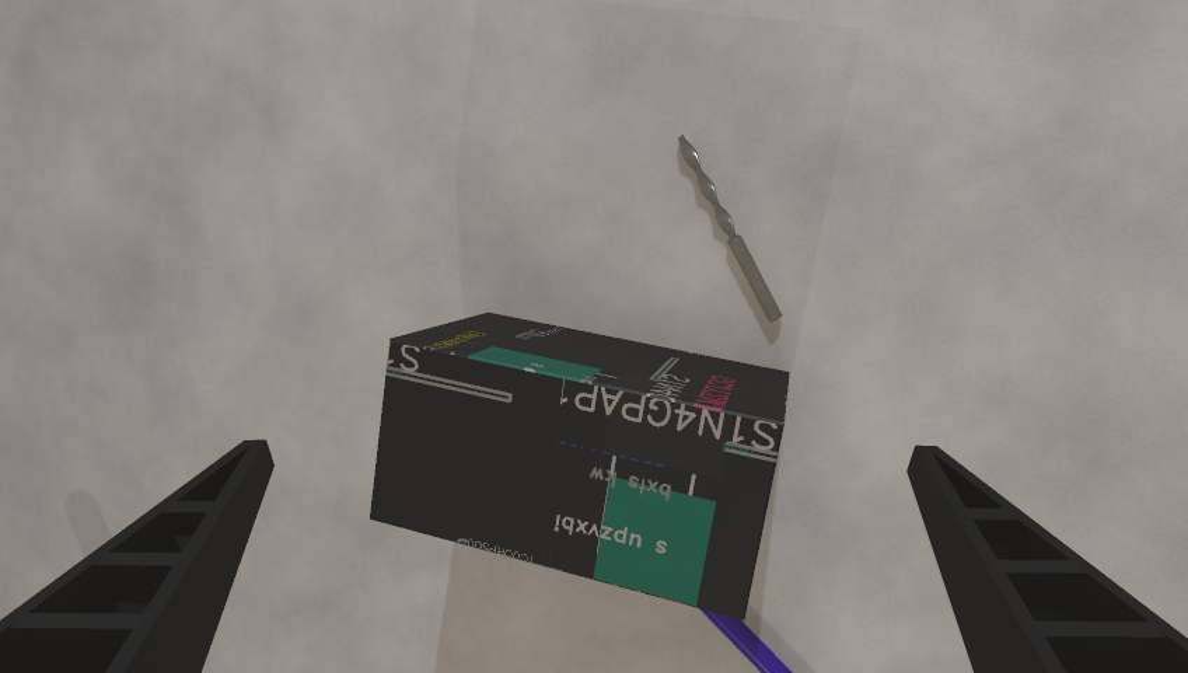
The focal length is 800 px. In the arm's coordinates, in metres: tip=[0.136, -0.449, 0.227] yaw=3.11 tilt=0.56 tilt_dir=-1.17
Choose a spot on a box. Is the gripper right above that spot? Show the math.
Box: pixel (583, 454)
Where the gripper would land: (714, 323)
Offset right in the picture: about -0.031 m
Offset up in the picture: about -0.032 m
Picture right, in the arm's axes = (cos(yaw), sin(yaw)) = (cos(3.11), sin(3.11)) = (-1.000, 0.032)
Picture up, in the arm's axes = (-sin(yaw), cos(yaw)) = (-0.032, -1.000)
Move = offset right * picture right + offset up * picture up = -0.031 * (-1.000, 0.032) + (-0.032) * (-0.032, -1.000) = (0.032, 0.031) m
New position = tip + move = (0.136, -0.449) + (0.032, 0.031) = (0.168, -0.418) m
Length of the move = sqrt(0.032^2 + 0.031^2) = 0.045 m
Lined up (within 0.02 m)? 0.045 >= 0.02, so no
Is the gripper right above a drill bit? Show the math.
Drill bit: pixel (729, 230)
Where the gripper would land: (714, 323)
Offset right in the picture: about 0.005 m
Offset up in the picture: about 0.037 m
Picture right, in the arm's axes = (cos(yaw), sin(yaw)) = (cos(3.11), sin(3.11)) = (-1.000, 0.032)
Picture up, in the arm's axes = (-sin(yaw), cos(yaw)) = (-0.032, -1.000)
Move = offset right * picture right + offset up * picture up = 0.005 * (-1.000, 0.032) + 0.037 * (-0.032, -1.000) = (-0.006, -0.037) m
New position = tip + move = (0.136, -0.449) + (-0.006, -0.037) = (0.130, -0.486) m
Length of the move = sqrt((-0.006)^2 + (-0.037)^2) = 0.037 m
Lined up (within 0.02 m)? 0.037 >= 0.02, so no
